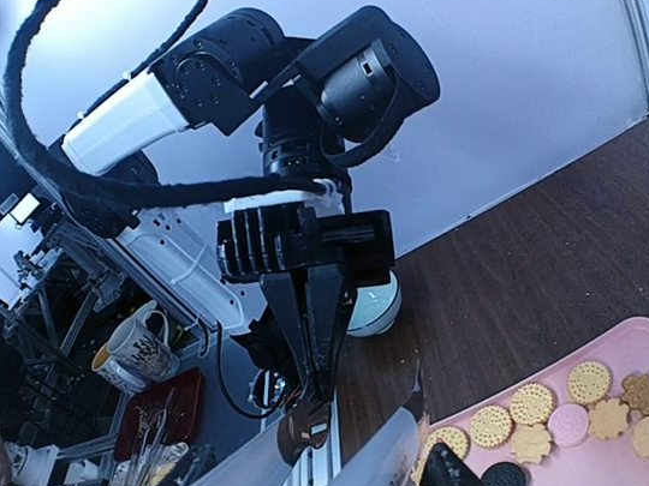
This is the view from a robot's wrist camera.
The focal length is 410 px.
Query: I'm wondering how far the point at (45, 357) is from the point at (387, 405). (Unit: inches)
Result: roughly 130.3 in
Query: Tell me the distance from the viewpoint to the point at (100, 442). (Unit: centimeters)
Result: 72.9 cm from the camera.
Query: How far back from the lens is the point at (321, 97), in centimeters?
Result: 23.1 cm from the camera.
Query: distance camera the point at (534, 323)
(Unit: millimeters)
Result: 438 mm or so.
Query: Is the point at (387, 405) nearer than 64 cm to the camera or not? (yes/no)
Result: yes
